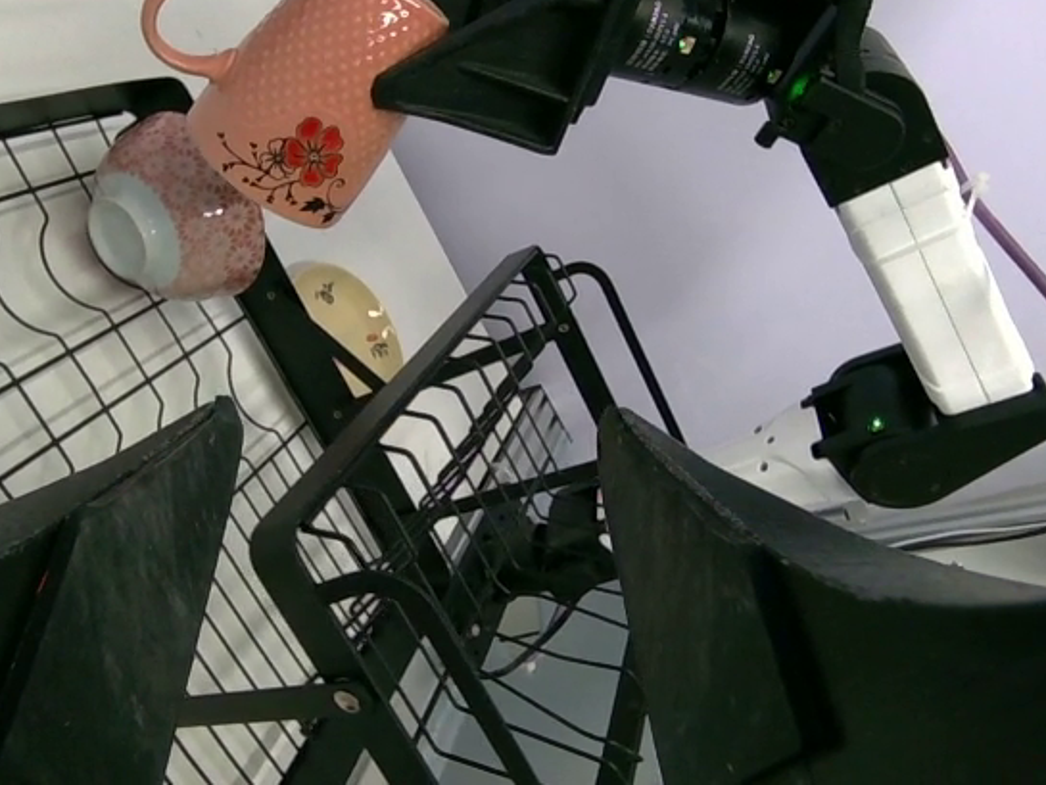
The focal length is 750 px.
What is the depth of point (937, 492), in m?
0.484
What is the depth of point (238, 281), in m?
0.453
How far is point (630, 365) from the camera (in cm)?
91.4
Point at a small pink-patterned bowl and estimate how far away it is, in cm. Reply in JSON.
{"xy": [175, 219], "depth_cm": 41.2}
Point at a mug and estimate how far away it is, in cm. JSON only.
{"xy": [294, 87], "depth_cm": 29.1}
